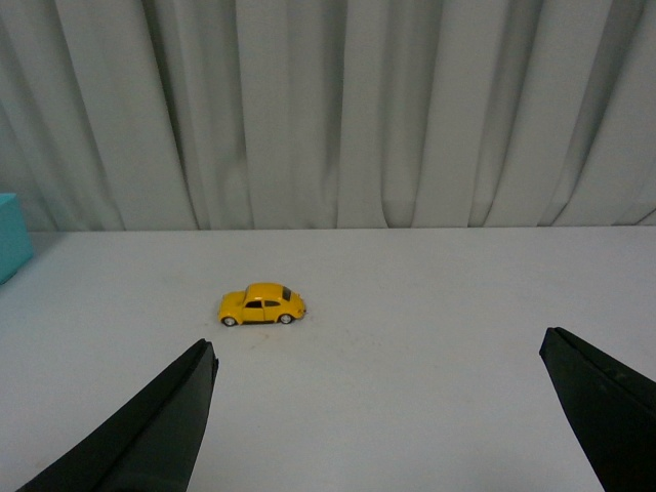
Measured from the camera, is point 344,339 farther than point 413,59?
no
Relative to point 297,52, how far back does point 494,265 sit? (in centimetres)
approximately 9.3 cm
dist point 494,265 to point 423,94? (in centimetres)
approximately 26.8 cm
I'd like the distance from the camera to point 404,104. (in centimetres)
approximately 56.1 cm
